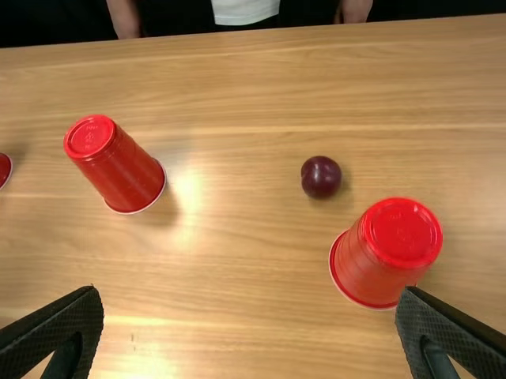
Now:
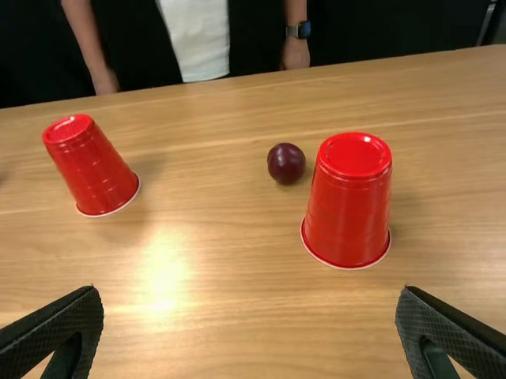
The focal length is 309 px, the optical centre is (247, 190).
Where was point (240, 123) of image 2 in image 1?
[272, 104]
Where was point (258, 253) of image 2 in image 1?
[285, 278]
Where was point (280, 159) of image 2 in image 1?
[314, 176]
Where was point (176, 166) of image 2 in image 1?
[202, 157]
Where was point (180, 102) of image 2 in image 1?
[204, 63]
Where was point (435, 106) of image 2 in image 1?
[500, 105]
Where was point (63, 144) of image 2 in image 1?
[89, 158]
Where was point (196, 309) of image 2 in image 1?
[225, 330]
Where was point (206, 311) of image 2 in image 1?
[235, 334]
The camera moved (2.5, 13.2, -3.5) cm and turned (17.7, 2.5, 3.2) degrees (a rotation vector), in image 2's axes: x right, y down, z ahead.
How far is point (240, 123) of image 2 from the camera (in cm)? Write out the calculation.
Match in image 1: (272, 104)
Lens distortion: small
With the camera's turn undone = (272, 104) rotated by (-17.7, -2.5, -3.2) degrees = (256, 201)
Shift in y = 201 − 123 = 78 px
Pixels from centre = 201 − 190 = 11 px
Depth = (focal length × move down − pixels from centre × move ahead) / shift = (309 × 13.2 − 11 × (-3.5)) / 78 = (4078.8 − (-38.5)) / 78 = 4117.3 / 78 = 52.8 cm
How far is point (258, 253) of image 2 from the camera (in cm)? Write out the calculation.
Match in image 1: (285, 278)
Lens distortion: small
With the camera's turn undone = (285, 278) rotated by (-17.7, -2.5, -3.2) degrees = (285, 392)
Shift in y = 392 − 253 = 139 px
Pixels from centre = 392 − 190 = 202 px
Depth = (focal length × move down − pixels from centre × move ahead) / shift = (309 × 13.2 − 202 × (-3.5)) / 139 = (4078.8 − (-707)) / 139 = 4785.8 / 139 = 34.4 cm
